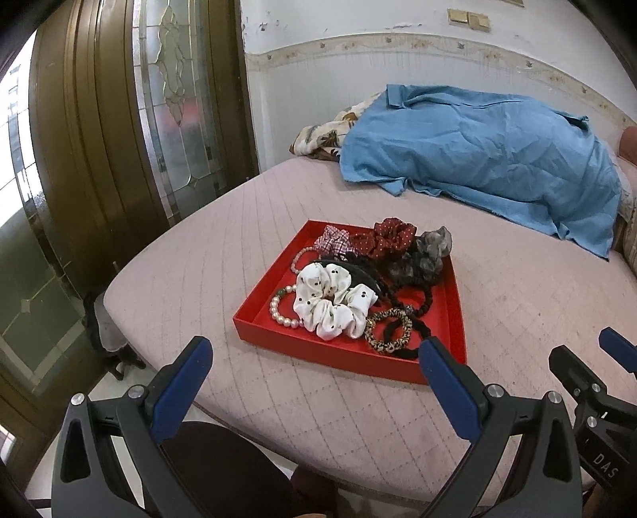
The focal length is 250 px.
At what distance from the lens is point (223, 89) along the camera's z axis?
84.9cm

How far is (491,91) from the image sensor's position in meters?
0.57

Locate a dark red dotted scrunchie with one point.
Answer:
[387, 235]

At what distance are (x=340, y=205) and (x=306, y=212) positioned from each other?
8.5cm

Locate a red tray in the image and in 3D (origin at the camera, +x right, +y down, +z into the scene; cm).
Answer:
[318,348], at (0.2, 7.4, 21.9)

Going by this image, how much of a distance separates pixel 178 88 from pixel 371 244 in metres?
0.98

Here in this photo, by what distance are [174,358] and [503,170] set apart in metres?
0.82

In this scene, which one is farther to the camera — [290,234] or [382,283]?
[290,234]

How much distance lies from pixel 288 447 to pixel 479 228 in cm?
54.7

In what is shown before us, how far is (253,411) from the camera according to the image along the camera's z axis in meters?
0.20

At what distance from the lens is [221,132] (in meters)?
0.95

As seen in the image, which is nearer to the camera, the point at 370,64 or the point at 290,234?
the point at 290,234

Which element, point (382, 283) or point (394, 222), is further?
point (394, 222)

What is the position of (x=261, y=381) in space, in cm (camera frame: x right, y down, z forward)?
(-5.7, 11.7, 23.0)

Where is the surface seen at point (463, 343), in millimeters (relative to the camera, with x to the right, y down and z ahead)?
(148, 77, 207)

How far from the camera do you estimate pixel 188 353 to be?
87 millimetres

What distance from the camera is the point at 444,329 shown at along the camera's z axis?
10.20 inches

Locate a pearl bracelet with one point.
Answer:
[280, 313]

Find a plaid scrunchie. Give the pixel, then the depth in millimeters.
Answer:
[333, 242], 354 millimeters

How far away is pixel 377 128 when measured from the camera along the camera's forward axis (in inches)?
27.09

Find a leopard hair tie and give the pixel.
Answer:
(387,331)

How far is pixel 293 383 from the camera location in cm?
22.6

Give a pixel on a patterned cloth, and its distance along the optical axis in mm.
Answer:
[322, 138], 769 mm
